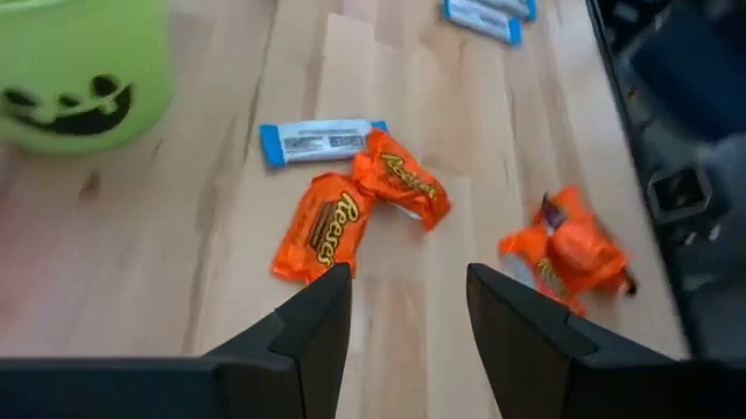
(1) the green cup relative to the jaws, all three axes please
(in m)
Solution: Measured from the fingertips in the gripper frame, the green cup lies 0.142 m to the left, 0.057 m up and 0.084 m forward.
(2) how far forward along the gripper's axis is the orange candy at (389, 174) relative to the finger tips
(in m)
Solution: Measured along the approach axis, the fingertips are short of the orange candy at (389, 174) by 0.160 m.
